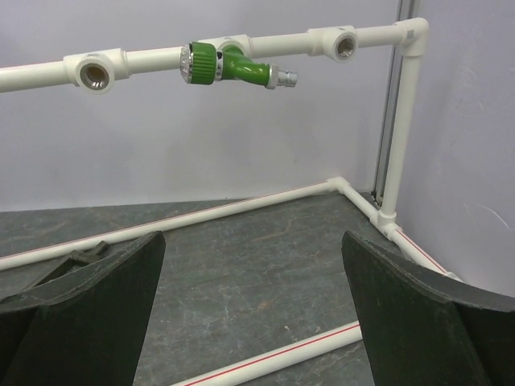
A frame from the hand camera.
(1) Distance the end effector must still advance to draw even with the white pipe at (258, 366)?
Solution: Still 15 millimetres.
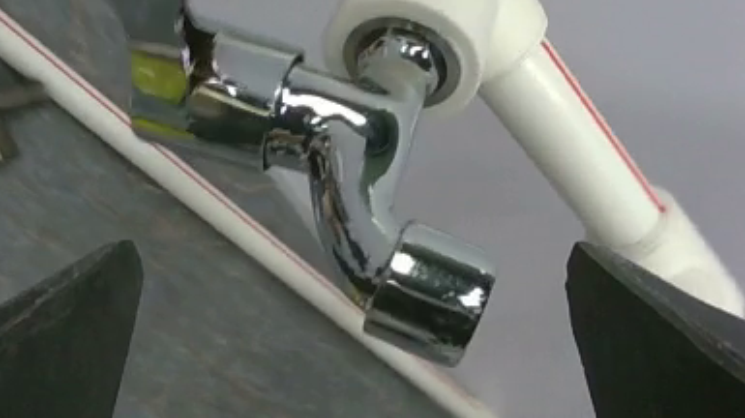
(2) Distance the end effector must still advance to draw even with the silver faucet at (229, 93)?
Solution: Still 22 millimetres.
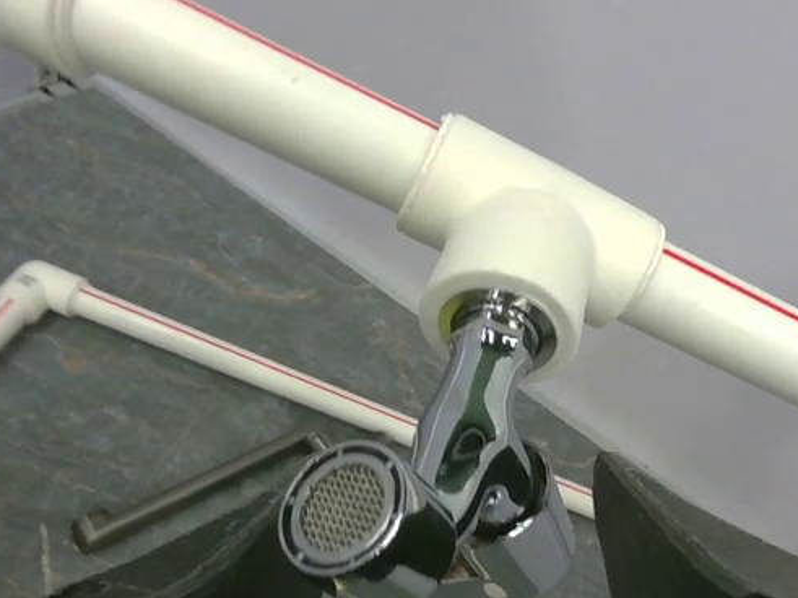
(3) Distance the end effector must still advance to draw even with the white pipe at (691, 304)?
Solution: Still 43 millimetres.
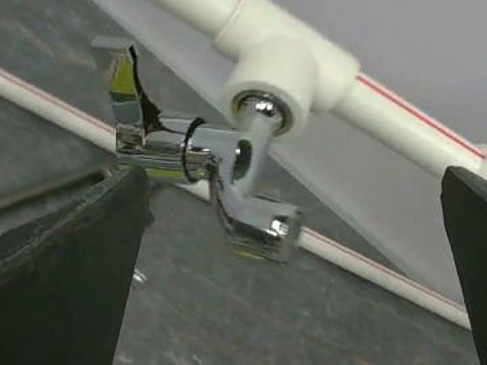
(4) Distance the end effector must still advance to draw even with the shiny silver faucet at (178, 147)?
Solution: Still 41 millimetres.
